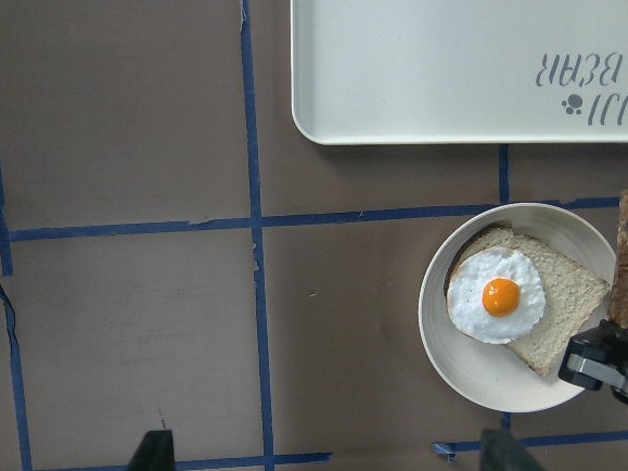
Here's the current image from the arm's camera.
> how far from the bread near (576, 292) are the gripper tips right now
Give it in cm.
Approx. 41.0 cm.
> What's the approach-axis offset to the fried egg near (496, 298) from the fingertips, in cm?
Approx. 29.9 cm.
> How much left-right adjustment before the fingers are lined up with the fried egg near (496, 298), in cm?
17.8 cm right.
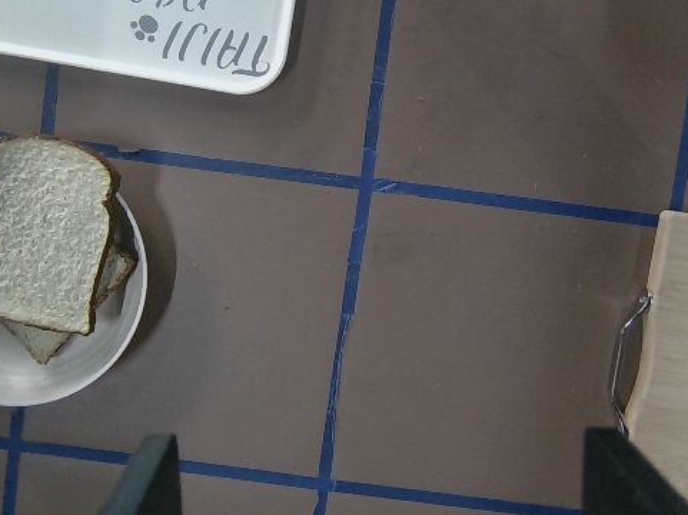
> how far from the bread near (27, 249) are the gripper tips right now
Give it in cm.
Approx. 38.0 cm.
